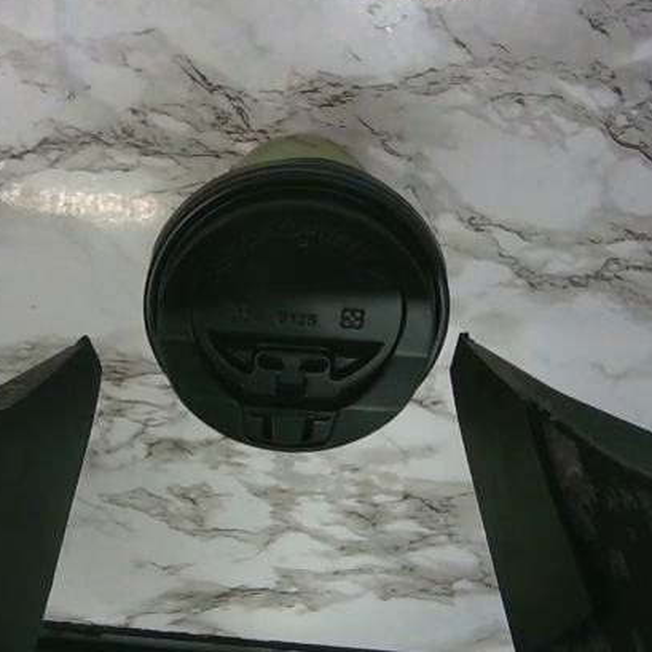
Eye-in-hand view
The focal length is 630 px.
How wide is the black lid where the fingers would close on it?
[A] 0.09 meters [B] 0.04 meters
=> A
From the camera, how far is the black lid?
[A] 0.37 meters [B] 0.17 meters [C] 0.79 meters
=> B
